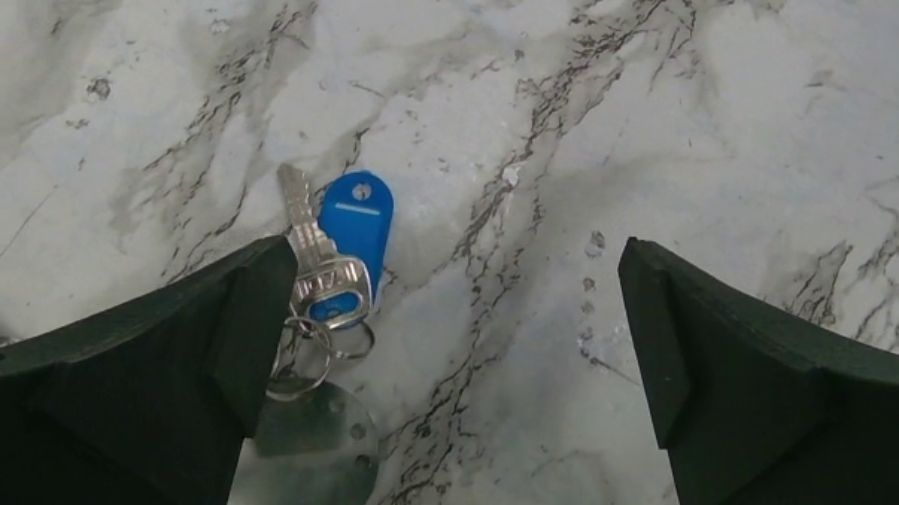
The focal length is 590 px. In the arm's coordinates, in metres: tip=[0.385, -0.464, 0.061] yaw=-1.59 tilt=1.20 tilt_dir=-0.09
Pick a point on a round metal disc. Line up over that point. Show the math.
Round metal disc: at (306, 462)
Spot straight below the gripper: (438, 278)
Offset right in the picture ≈ -0.037 m
Offset up in the picture ≈ -0.053 m
Picture right, in the arm's axes = (cos(yaw), sin(yaw)) = (cos(-1.59), sin(-1.59)) = (-0.019, -1.000)
Picture up, in the arm's axes = (-sin(yaw), cos(yaw)) = (1.000, -0.019)
Move = offset right · picture right + offset up · picture up = -0.037 · (-0.019, -1.000) + (-0.053) · (1.000, -0.019) = (-0.052, 0.038) m
Goal = tip + move = (0.385, -0.464) + (-0.052, 0.038) = (0.333, -0.426) m
Distance to move = √((-0.052)² + 0.038²) = 0.064 m
Already lined up (within 0.02 m)? 0.064 ≥ 0.02, so no
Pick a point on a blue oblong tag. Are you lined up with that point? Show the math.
Blue oblong tag: at (360, 216)
Spot straight below the gripper: (438, 278)
Offset right in the picture ≈ -0.025 m
Offset up in the picture ≈ 0.019 m
Picture right, in the arm's axes = (cos(yaw), sin(yaw)) = (cos(-1.59), sin(-1.59)) = (-0.019, -1.000)
Picture up, in the arm's axes = (-sin(yaw), cos(yaw)) = (1.000, -0.019)
Move = offset right · picture right + offset up · picture up = -0.025 · (-0.019, -1.000) + 0.019 · (1.000, -0.019) = (0.019, 0.025) m
Goal = tip + move = (0.385, -0.464) + (0.019, 0.025) = (0.404, -0.439) m
Distance to move = √(0.019² + 0.025²) = 0.031 m
Lined up (within 0.02 m)? 0.031 ≥ 0.02, so no
